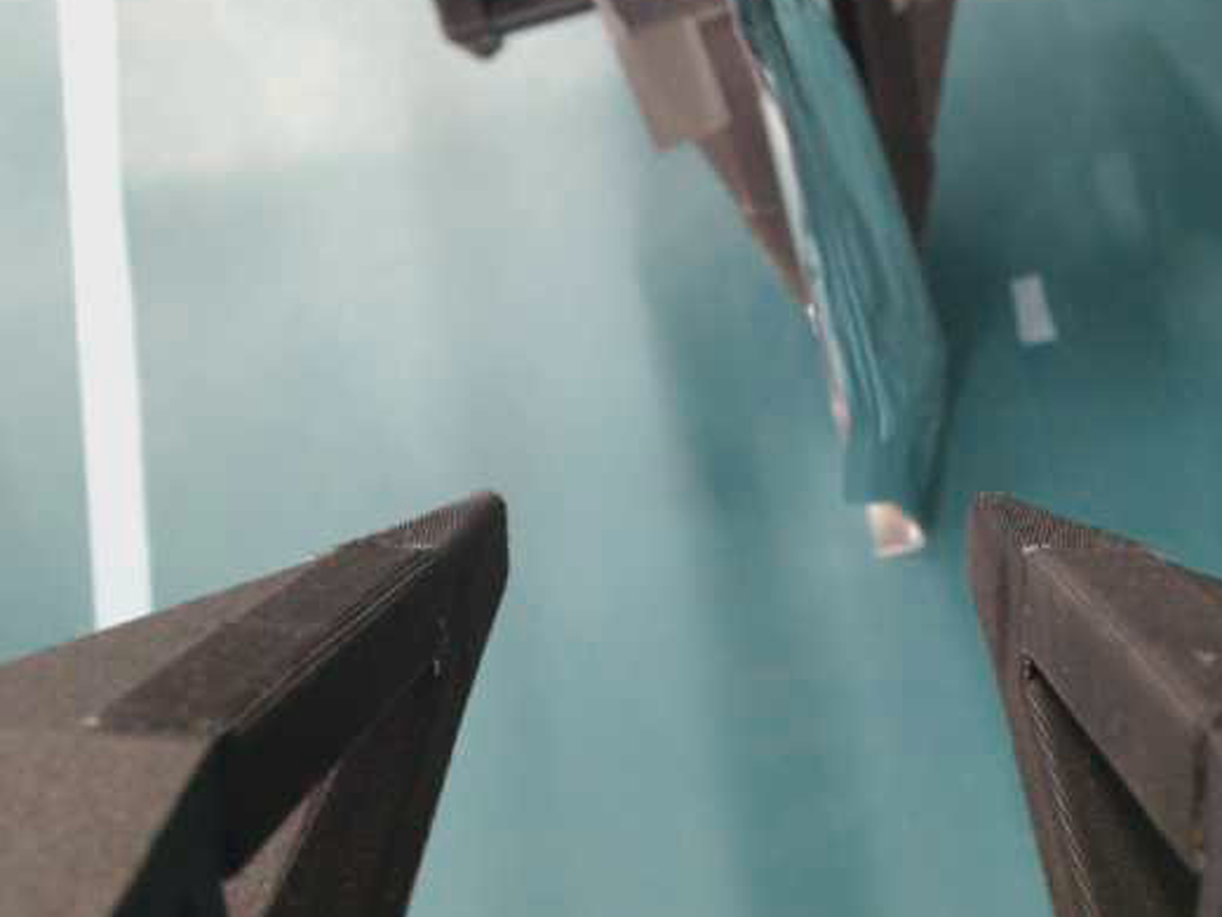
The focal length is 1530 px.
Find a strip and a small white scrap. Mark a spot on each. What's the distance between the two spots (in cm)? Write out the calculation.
Strip: pixel (95, 243), depth ≈ 43.5 cm
Small white scrap: pixel (1032, 311), depth ≈ 40.2 cm
Gap in the image plane ≈ 26.2 cm
Depth gap = 43.5 - 40.2 = 3.3 cm
Total distance = sqrt(gap in the image plane^2 + depth gap^2) = sqrt(26.2^2 + 3.3^2) = 26.4 cm
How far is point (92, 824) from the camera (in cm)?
8.1
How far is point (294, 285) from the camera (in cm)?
42.6
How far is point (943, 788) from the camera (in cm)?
37.6
